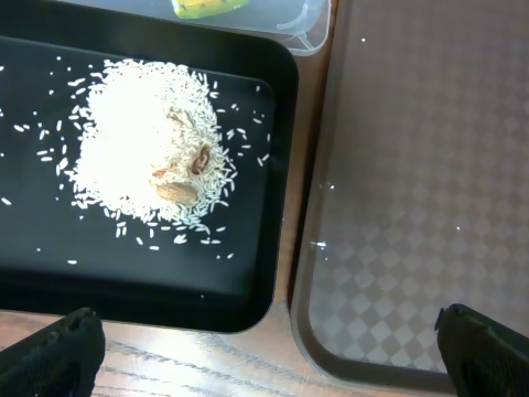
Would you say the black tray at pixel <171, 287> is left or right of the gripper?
left

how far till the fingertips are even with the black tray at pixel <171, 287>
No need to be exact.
5 inches

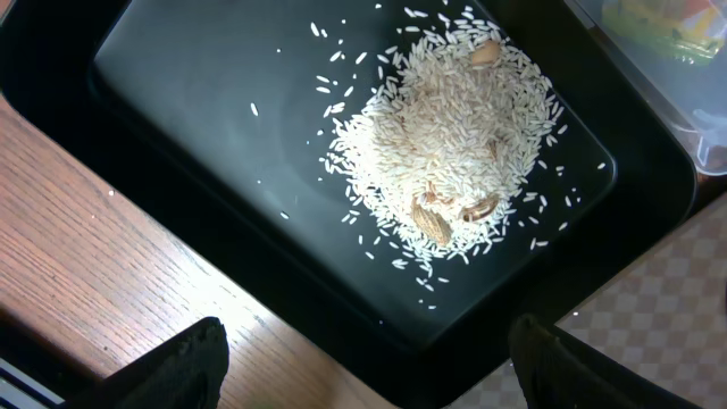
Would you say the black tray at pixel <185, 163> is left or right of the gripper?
left

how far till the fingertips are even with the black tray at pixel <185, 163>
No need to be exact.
5 inches

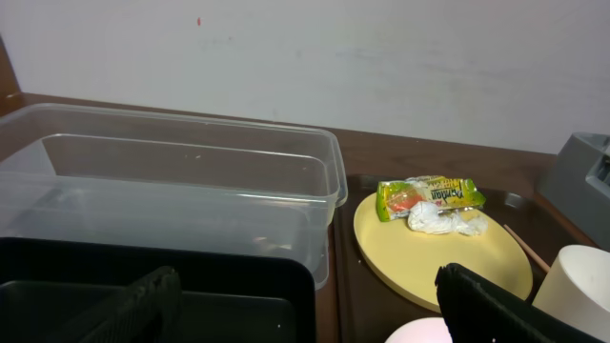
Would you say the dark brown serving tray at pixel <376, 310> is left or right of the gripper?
right

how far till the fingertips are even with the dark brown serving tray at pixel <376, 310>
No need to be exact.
5 inches

